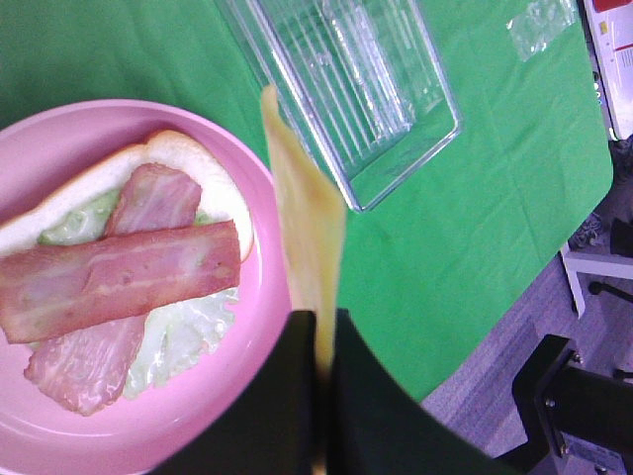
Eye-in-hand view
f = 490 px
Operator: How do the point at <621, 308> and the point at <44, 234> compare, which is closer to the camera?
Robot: the point at <44, 234>
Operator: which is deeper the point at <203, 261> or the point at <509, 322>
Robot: the point at <509, 322>
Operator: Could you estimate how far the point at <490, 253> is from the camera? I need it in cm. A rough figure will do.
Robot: 50 centimeters
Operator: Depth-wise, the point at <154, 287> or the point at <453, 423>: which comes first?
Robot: the point at <154, 287>
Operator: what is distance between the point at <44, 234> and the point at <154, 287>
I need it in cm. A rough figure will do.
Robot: 6 centimeters
